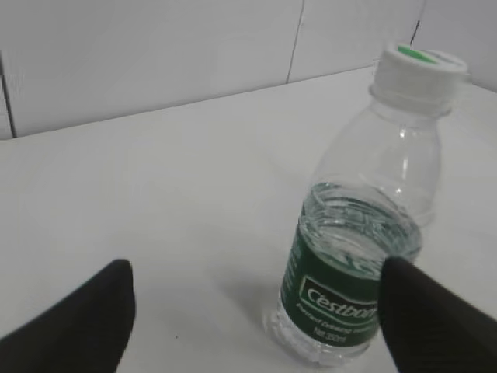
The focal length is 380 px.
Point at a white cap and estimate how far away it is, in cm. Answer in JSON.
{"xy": [418, 81], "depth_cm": 14.0}
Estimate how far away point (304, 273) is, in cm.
19.3
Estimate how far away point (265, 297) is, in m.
0.252
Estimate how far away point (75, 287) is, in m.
0.236
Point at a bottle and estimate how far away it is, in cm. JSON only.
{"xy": [366, 214], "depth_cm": 17.8}
